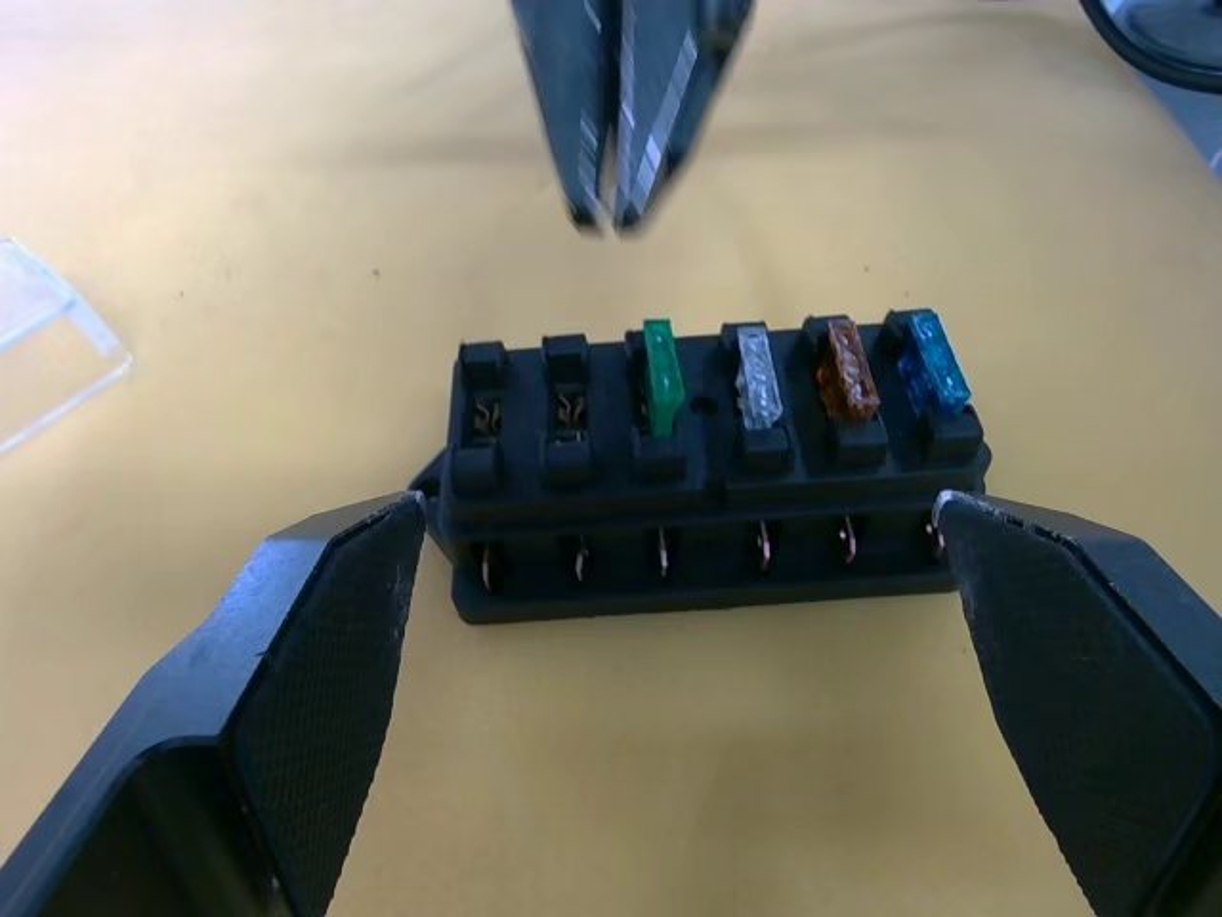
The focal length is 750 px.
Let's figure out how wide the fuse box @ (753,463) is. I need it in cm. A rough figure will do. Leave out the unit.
5

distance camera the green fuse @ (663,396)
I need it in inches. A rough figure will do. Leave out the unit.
5

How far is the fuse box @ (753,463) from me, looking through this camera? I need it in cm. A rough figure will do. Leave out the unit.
12

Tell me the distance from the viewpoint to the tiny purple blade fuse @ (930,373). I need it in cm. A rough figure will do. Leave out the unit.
13

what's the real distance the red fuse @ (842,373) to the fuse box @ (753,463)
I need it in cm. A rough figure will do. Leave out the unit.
2

